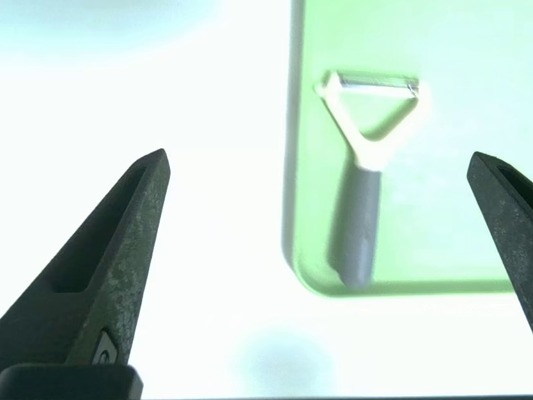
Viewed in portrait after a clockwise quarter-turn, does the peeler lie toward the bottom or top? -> bottom
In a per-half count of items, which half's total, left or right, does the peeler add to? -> right
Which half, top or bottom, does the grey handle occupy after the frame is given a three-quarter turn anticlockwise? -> bottom
